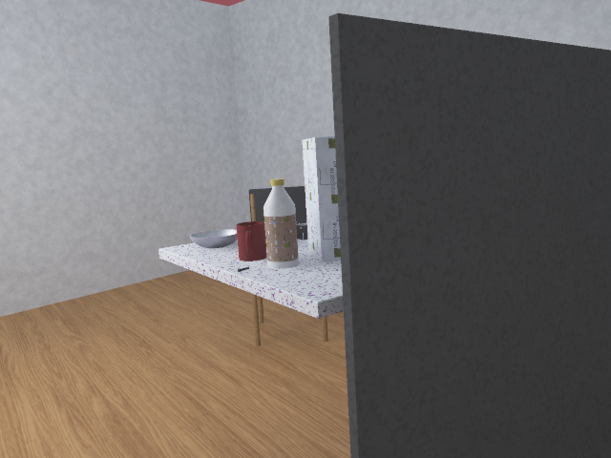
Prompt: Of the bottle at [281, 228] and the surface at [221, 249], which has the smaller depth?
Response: The closer one is the bottle at [281, 228].

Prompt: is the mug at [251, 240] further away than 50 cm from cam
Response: Yes.

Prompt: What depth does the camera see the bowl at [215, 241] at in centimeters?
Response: Around 137.0 cm.

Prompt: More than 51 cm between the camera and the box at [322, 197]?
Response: Yes.

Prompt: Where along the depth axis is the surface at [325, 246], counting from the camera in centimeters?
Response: Its depth is about 115.1 cm.

